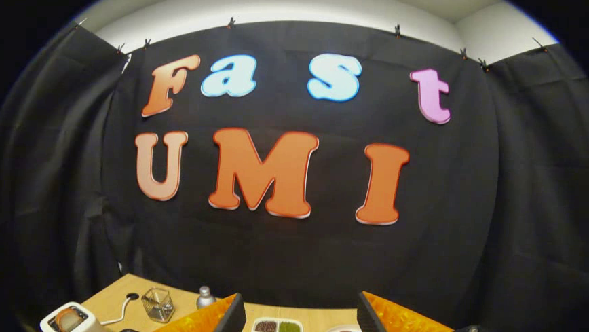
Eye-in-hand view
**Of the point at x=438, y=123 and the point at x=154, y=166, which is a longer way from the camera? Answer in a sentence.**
The point at x=154, y=166 sits farther back.

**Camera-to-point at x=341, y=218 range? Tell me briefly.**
Looks like 68.5 centimetres.

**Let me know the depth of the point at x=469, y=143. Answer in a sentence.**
It's 64.6 centimetres away.

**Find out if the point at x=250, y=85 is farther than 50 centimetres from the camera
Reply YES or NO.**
YES

